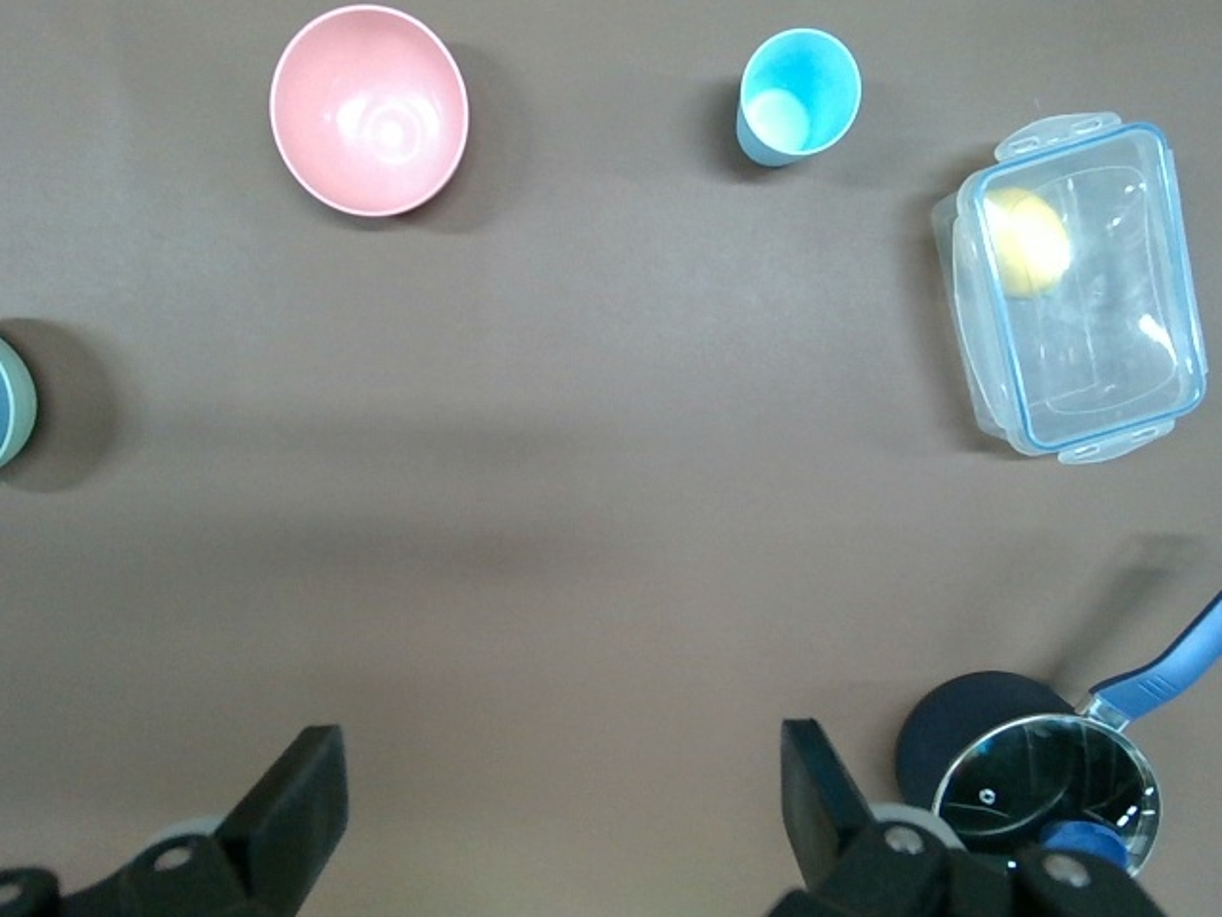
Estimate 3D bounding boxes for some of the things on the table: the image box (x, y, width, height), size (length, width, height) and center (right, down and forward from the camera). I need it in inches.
1. clear plastic food container: [934, 113, 273, 351], [9.5, 6.1, 2.2], [13.0, -4.6, 21.0] in
2. blue cup: [737, 29, 124, 137], [3.5, 3.1, 1.9], [5.0, -9.7, 20.4] in
3. pink bowl: [269, 6, 201, 210], [5.3, 5.1, 1.6], [-6.6, -9.6, 20.7] in

